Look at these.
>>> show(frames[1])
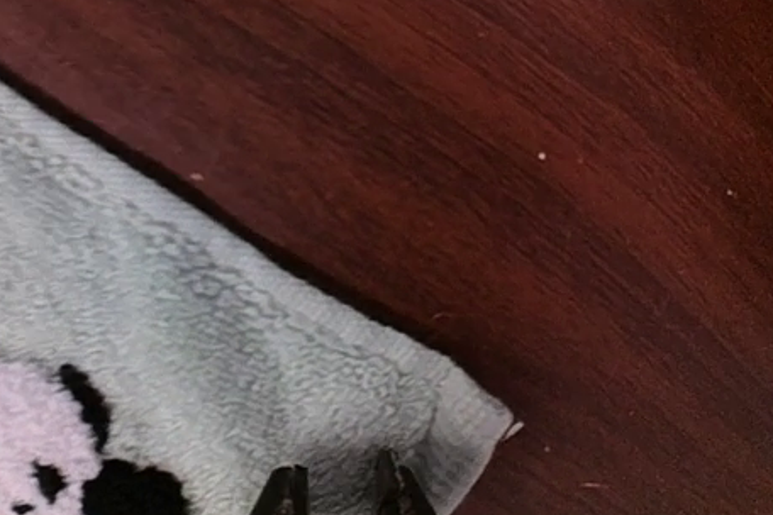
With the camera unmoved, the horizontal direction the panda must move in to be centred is right.
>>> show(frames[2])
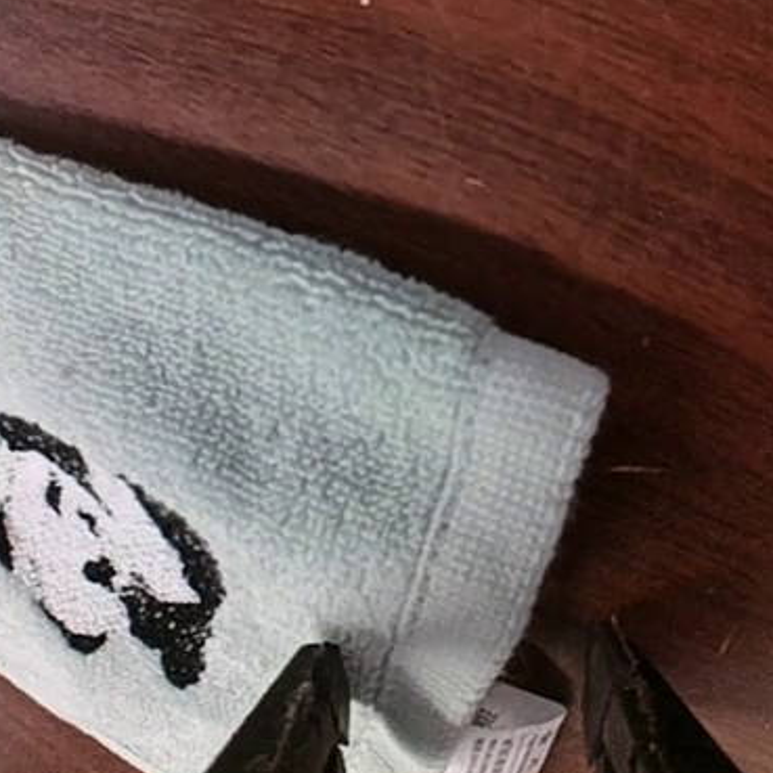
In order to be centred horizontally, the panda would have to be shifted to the right.
